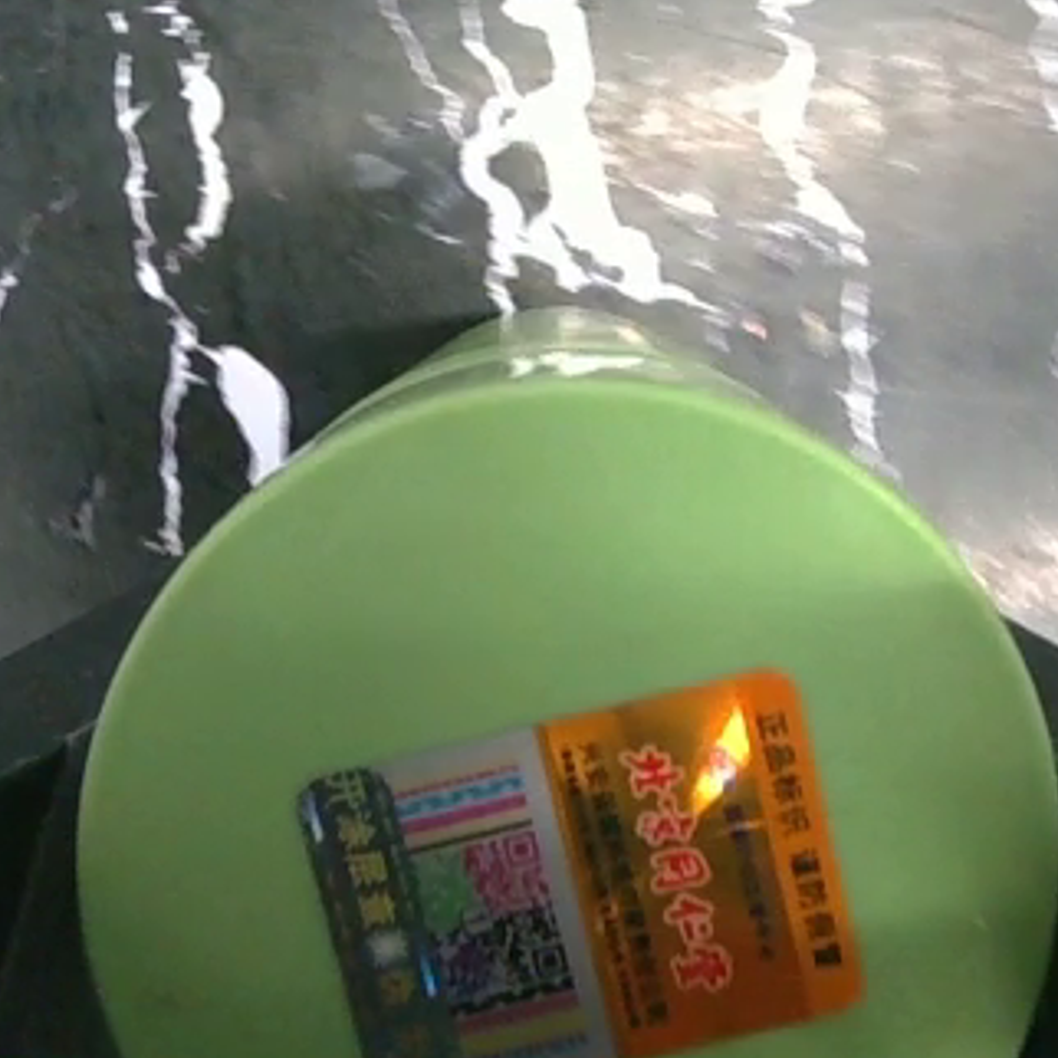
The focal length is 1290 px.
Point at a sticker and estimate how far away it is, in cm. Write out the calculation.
Location: (599, 888)
Endpoints: (336, 955), (831, 833)
Span in the image = sqrt((831 - 336)^2 + (955 - 833)^2) = 510 px
True span: about 2.6 cm
Distance from the camera = focal length * true span / span in the image = 1290 * 2.6 / 510 = 6.6 cm
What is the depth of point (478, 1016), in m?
0.065
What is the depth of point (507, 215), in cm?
19.6
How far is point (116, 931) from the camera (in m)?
0.067
